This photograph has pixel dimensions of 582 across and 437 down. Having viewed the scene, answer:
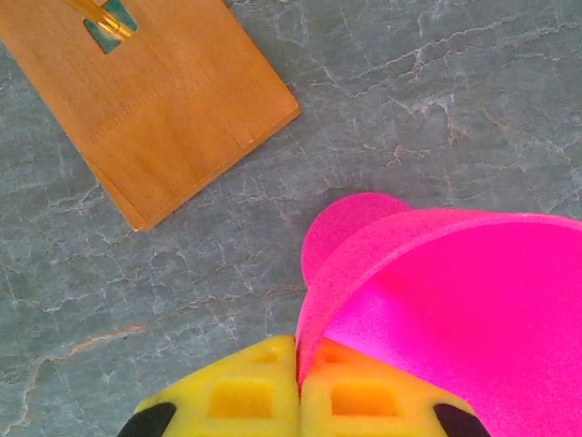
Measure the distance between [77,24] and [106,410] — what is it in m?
0.240

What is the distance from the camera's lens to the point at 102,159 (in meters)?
0.245

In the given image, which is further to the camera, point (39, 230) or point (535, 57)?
point (39, 230)

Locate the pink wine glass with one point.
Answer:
[471, 312]

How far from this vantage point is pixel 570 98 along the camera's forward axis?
8.92 inches

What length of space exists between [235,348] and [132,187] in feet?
0.377

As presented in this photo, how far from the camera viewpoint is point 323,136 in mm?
247

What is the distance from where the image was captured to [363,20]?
0.786 feet

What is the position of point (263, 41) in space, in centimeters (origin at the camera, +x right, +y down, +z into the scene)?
(-1.6, -10.7, 24.8)

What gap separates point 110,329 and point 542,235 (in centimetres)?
25.6

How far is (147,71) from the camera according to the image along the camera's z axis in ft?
0.780

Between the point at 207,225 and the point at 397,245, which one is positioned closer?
the point at 397,245

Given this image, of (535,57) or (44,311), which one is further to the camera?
(44,311)

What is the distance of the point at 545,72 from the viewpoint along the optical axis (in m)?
0.228

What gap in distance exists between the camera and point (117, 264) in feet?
0.884

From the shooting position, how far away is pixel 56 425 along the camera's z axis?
282 millimetres

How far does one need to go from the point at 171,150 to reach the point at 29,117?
111mm

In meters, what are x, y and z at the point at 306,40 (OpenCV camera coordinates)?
(0.009, -0.106, 0.245)
